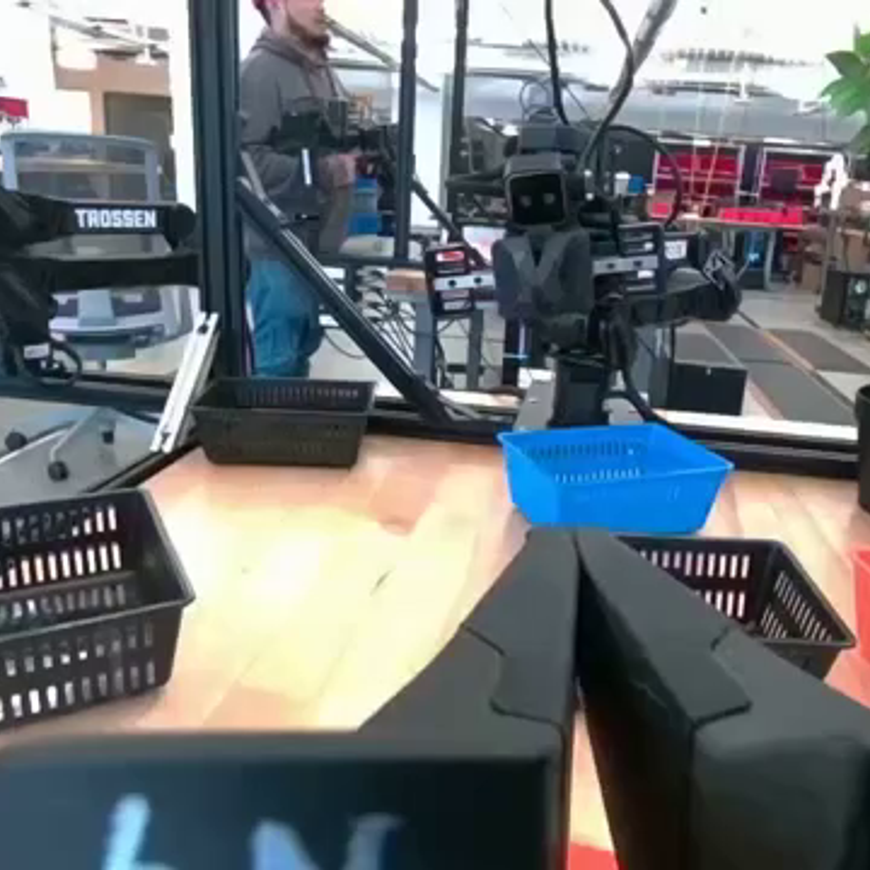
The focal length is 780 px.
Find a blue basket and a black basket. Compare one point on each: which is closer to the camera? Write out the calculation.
Blue basket: pixel (586, 486), depth ~ 54.3 cm
Black basket: pixel (54, 588), depth ~ 46.8 cm
Comparison: 46.8 < 54.3
Answer: black basket
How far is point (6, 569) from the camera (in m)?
0.462
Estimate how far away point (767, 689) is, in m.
0.063
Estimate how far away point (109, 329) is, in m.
2.529
